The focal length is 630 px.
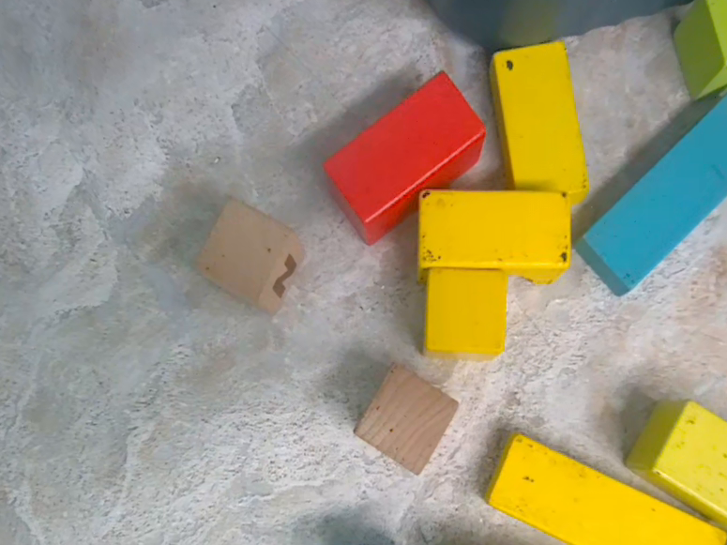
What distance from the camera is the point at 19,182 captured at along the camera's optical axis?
286mm

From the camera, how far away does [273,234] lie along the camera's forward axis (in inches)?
9.58

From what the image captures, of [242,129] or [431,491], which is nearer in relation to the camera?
[431,491]

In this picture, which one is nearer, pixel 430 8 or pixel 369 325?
pixel 369 325

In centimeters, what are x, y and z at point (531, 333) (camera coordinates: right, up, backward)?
(7.0, -2.5, -25.9)

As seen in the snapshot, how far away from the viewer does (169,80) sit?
291 mm

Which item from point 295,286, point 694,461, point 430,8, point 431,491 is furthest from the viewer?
point 430,8

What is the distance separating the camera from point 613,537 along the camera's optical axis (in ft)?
0.746

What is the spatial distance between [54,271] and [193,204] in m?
0.064

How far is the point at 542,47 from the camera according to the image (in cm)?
26.9

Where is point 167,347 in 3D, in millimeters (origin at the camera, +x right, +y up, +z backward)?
(-81, -31, -266)

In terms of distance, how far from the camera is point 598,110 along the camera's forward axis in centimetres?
27.6

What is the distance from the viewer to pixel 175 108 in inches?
11.33

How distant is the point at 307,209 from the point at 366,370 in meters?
0.068

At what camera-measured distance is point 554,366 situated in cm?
25.6

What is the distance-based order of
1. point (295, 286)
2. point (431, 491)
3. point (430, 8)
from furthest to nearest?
point (430, 8)
point (295, 286)
point (431, 491)

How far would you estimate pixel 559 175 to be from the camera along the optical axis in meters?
0.257

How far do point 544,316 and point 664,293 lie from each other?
51mm

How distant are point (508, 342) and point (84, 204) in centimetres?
18.8

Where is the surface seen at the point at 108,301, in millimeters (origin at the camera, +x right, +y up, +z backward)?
(-107, -13, -272)

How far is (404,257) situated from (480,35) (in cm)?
8.8

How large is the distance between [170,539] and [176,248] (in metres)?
0.113

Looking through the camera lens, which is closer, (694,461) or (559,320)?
(694,461)
